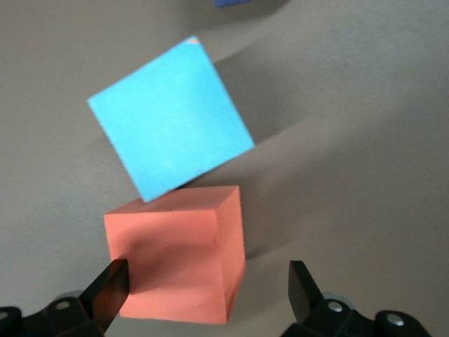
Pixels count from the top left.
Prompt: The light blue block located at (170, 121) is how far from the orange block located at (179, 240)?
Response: 5.9 centimetres

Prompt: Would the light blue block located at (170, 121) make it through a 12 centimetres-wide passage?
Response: yes

